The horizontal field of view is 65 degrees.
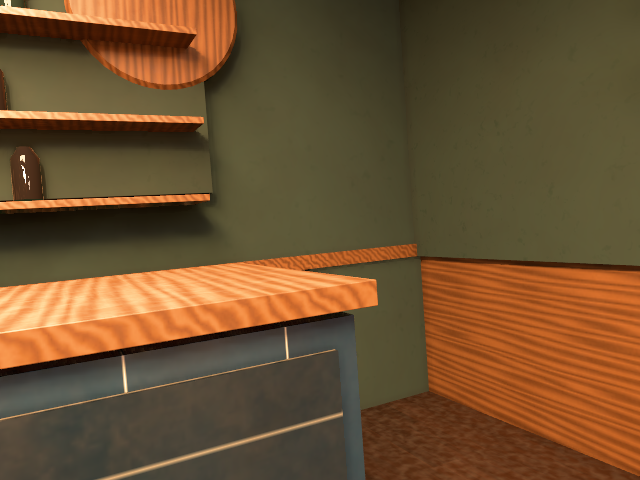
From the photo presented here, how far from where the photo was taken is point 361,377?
307.4 cm

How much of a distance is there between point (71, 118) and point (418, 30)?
206.3cm

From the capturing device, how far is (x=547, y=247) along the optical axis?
2.38m

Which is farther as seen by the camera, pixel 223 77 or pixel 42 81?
pixel 223 77

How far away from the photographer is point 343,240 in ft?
9.89

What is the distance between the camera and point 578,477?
2.14 meters

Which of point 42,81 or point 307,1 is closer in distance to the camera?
point 42,81

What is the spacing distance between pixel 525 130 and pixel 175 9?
1.79 metres

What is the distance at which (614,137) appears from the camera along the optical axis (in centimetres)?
205.4

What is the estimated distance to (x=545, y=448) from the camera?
241.9cm

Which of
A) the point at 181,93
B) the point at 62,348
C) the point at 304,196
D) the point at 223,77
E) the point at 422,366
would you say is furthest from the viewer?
the point at 422,366

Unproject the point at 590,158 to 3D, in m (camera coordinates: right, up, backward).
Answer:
(1.160, 0.349, -2.152)

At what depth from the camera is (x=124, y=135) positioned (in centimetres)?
232.3

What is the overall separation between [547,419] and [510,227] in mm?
974

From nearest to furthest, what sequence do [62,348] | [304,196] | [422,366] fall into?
[62,348] < [304,196] < [422,366]

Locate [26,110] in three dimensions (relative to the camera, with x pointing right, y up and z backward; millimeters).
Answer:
(-1252, 552, -2142)

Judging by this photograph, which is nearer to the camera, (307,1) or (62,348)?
(62,348)

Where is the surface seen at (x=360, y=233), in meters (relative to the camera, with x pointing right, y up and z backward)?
(0.248, 0.040, -3.071)

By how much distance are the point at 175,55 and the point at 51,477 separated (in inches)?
82.80

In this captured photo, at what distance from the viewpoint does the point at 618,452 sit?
7.185 ft

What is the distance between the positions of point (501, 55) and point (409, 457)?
2.04 metres

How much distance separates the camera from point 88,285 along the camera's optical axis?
1.26 meters

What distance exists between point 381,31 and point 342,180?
3.246 ft
